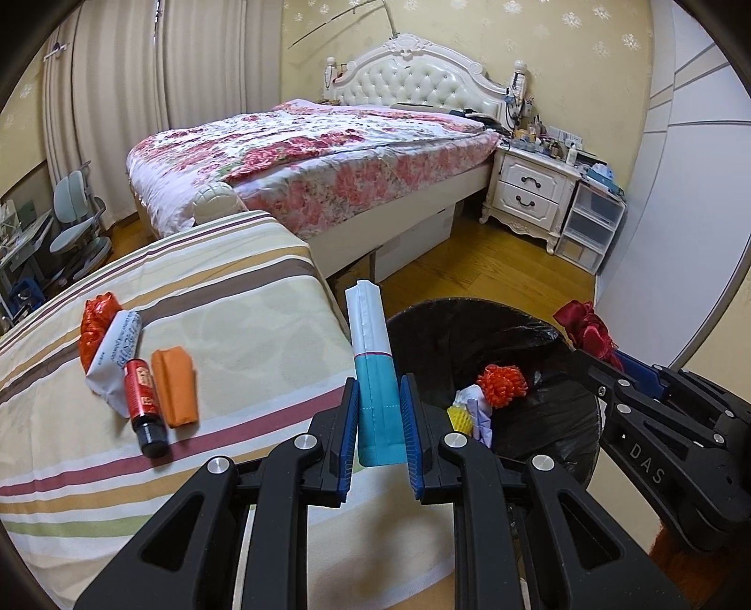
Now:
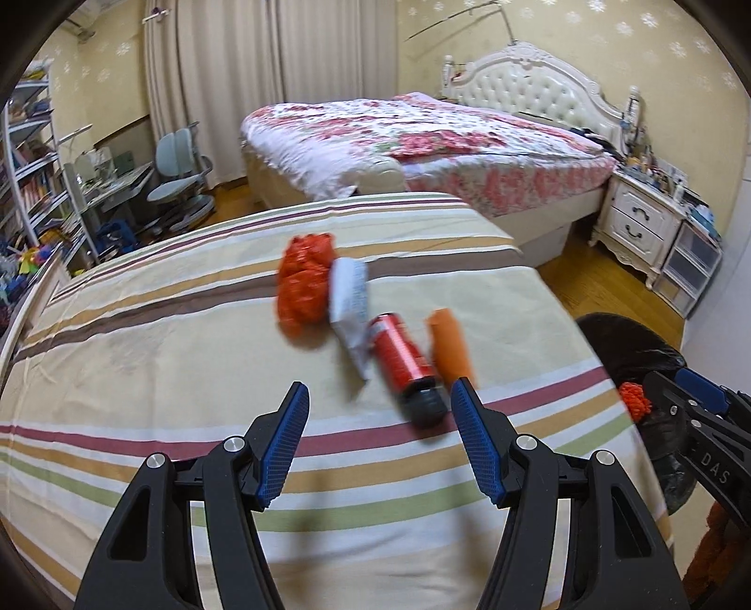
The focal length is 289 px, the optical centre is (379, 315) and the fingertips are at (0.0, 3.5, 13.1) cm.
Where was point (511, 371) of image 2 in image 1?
[239, 399]
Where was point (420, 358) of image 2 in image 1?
[145, 397]
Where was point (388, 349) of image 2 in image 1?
[127, 392]
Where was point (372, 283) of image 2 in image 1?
[146, 328]
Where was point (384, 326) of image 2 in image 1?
[126, 372]
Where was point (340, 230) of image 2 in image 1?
[146, 276]
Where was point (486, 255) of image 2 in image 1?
[260, 273]
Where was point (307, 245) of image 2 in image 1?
[92, 307]
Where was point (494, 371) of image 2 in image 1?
[222, 401]
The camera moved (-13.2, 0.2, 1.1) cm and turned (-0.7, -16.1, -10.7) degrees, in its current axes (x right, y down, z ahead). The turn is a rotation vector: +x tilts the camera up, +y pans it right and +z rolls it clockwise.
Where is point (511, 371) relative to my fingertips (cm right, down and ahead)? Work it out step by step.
Same point in image 1: (239, 399)
Lens distortion: too large to triangulate
Depth ≈ 16.8 cm
Right of the camera ≈ 8.4 cm
Down from the camera ≈ 3.6 cm
Offset = (right, down, depth) − fingertips = (8.4, 3.6, 16.8) − (0.0, 3.5, 13.1) = (8.4, 0.1, 3.7) cm
Would closing now pinch that exact spot? no
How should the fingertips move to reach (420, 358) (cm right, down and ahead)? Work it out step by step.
Same point in image 1: (145, 397)
Lens distortion: too large to triangulate
Depth ≈ 15.4 cm
Right of the camera = (x − centre x) × depth ÷ focal length = (420 − 379) × 15.4 ÷ 289 = 2.2 cm
Down from the camera = (y − centre y) × depth ÷ focal length = (358 − 315) × 15.4 ÷ 289 = 2.3 cm
Offset = (right, down, depth) − fingertips = (2.2, 2.3, 15.4) − (0.0, 3.5, 13.1) = (2.2, -1.2, 2.3) cm
Would closing now pinch that exact spot? no
